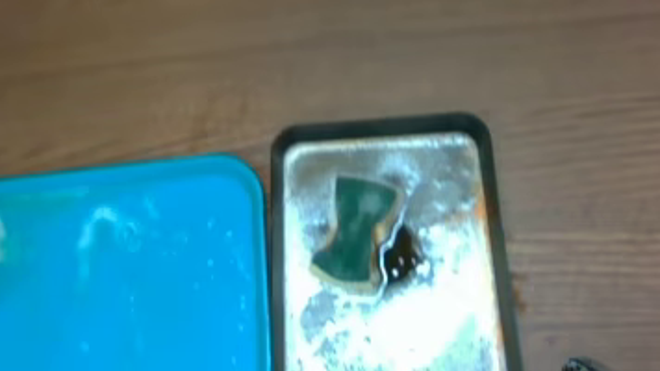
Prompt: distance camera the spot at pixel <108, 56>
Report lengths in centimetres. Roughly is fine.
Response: around 64 cm

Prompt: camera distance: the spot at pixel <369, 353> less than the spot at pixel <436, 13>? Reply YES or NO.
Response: YES

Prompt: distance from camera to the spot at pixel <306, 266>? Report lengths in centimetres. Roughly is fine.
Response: around 52 cm

